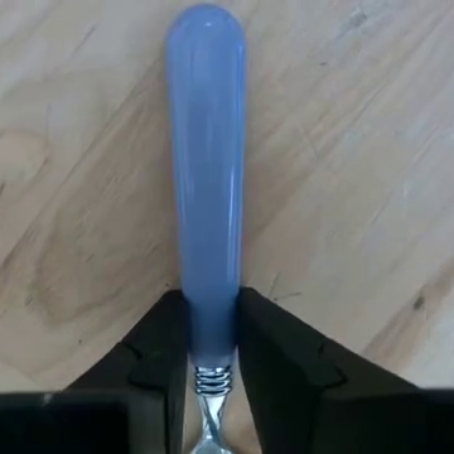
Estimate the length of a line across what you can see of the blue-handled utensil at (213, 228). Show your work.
Real size ≈ 1.4 cm
Edges: (179, 228), (242, 228)
Size in the image = 242 − 179 = 63 px
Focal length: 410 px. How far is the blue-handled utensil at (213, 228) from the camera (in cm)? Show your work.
Depth = focal length × real size ÷ size in the image = 410 × 1.4 ÷ 63 = 9.1 cm
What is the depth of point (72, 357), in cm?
10.2
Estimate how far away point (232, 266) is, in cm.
9.2
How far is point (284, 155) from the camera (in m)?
0.092
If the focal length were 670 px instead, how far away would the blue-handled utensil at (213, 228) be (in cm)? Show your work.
Depth = focal length × real size ÷ size in the image = 670 × 1.4 ÷ 63 = 14.9 cm
